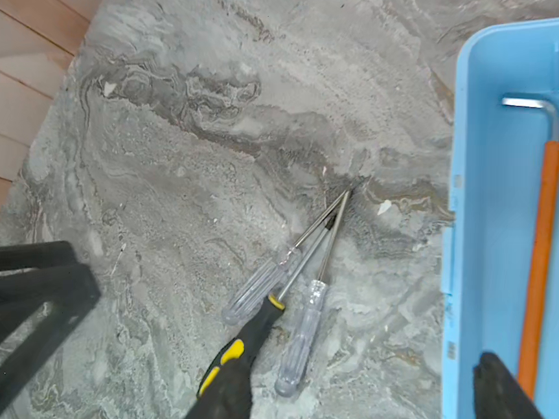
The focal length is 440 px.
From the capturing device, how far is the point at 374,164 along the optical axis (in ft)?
1.108

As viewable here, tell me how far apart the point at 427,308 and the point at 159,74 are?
0.379 metres

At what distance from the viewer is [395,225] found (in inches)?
12.47

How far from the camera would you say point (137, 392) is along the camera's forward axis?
40.9 centimetres

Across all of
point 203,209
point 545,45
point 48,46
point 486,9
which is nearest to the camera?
point 545,45

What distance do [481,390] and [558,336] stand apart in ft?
0.658

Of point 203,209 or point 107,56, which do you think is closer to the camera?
point 203,209

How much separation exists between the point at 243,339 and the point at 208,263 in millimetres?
83

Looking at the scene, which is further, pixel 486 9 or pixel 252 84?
pixel 252 84

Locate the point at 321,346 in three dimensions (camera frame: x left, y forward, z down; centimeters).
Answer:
(-3.3, 32.8, 8.9)

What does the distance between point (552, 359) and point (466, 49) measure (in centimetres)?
17.9

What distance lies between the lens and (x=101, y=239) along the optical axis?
48.4 cm

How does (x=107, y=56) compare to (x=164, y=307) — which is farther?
(x=107, y=56)

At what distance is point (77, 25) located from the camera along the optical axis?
0.683 metres

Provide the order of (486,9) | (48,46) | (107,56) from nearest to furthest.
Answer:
(486,9) → (107,56) → (48,46)

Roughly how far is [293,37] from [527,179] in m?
0.257

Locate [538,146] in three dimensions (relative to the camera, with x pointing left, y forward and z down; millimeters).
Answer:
(-176, 268, -39)

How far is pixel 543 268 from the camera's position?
0.814ft

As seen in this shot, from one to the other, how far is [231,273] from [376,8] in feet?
0.833

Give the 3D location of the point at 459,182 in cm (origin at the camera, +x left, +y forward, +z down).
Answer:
(-10.1, 23.0, -1.4)

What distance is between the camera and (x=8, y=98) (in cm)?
64.5

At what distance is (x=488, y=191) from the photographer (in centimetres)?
28.0

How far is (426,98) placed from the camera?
1.069ft
